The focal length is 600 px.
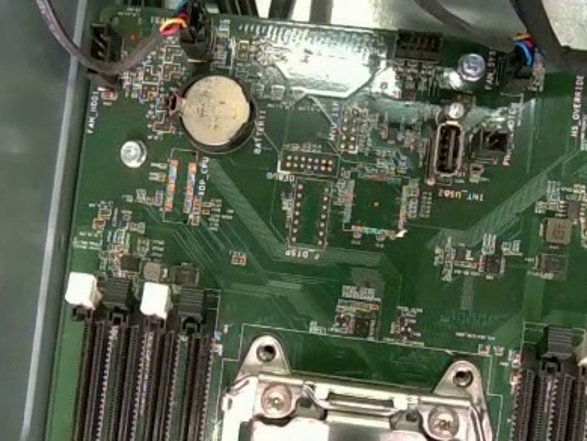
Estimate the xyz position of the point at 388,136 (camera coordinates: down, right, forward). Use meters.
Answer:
(-0.024, 0.027, 0.172)

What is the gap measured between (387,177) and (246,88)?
4.8 centimetres

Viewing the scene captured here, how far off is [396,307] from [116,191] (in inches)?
3.47

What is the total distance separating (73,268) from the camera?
6.98 inches

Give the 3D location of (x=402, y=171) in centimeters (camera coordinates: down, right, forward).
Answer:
(-1.4, 3.1, 17.1)

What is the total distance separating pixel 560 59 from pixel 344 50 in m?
0.058

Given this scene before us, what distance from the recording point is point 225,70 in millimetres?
178

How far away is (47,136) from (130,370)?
0.069 metres

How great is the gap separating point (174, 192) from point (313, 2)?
7.5cm

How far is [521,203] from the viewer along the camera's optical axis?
6.61 inches

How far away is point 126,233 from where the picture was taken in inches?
6.96

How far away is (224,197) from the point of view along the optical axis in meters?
0.175

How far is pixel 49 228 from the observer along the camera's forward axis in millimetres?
172

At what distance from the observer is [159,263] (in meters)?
0.173

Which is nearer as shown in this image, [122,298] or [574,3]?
[122,298]

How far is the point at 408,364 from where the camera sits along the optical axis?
0.167 metres

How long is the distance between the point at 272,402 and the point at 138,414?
3.9 cm

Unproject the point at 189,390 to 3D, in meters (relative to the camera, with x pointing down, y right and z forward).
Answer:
(0.048, -0.030, 0.168)

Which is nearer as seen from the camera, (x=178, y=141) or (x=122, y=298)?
(x=122, y=298)

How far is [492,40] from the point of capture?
15.0 cm
